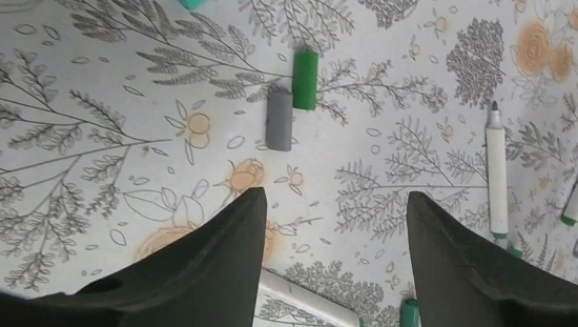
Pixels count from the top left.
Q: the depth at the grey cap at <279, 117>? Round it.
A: 24 cm
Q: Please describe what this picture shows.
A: Two dark gripper fingers are seen above a pale surface with a printed botanical pattern, on which white-bodied markers and small green and grey cylindrical pieces are scattered.
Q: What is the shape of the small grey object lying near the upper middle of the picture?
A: Short and cylindrical
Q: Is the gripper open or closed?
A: The gripper is open.
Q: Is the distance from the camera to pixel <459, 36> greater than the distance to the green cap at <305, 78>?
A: yes
